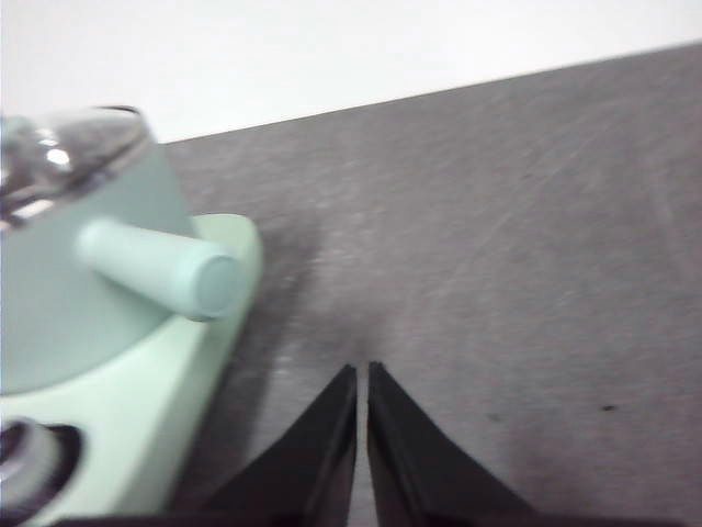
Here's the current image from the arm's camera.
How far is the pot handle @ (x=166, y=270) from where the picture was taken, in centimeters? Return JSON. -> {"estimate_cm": 18.7}
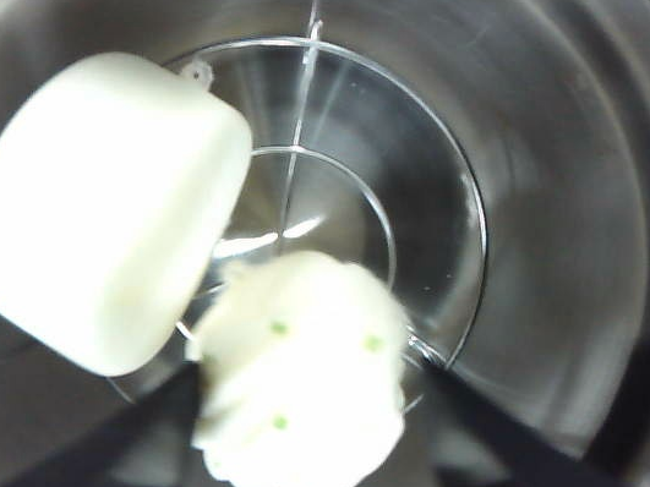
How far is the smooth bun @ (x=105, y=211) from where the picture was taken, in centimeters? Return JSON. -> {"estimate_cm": 9.4}
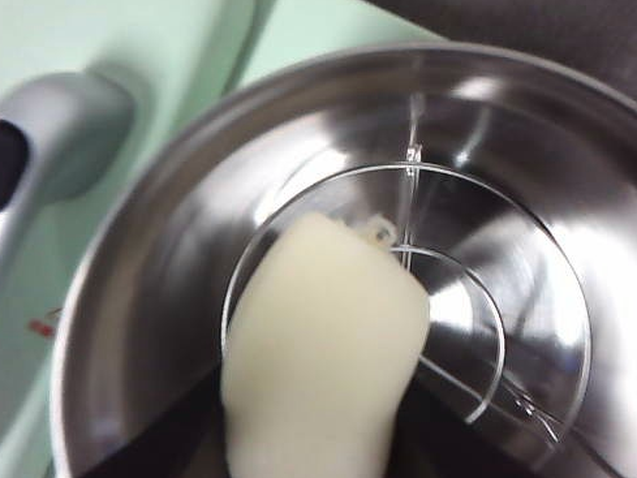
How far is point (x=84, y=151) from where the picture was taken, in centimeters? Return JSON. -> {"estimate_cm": 15.0}
